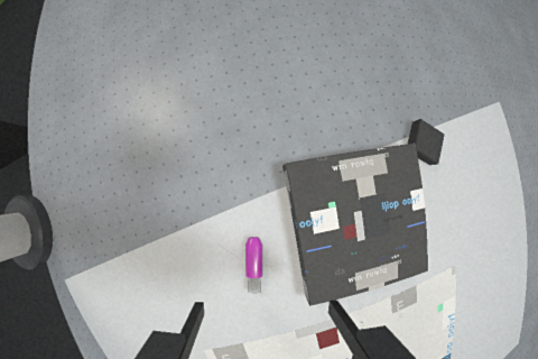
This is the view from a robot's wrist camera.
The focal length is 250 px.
Operator: Are the gripper fingertips closer than 30cm to the block @ (426, 141)? Answer yes or no.
Robot: yes
Operator: The box @ (358, 220), relative to the gripper: left side or right side?
Robot: right
Operator: Is the tool tip left of point (66, 168)? Answer yes or no.
Robot: no
Operator: how far in front of the tool tip is the plug @ (253, 264), along the approach
(in cm) A rough figure will do. Just the number.
Robot: 6
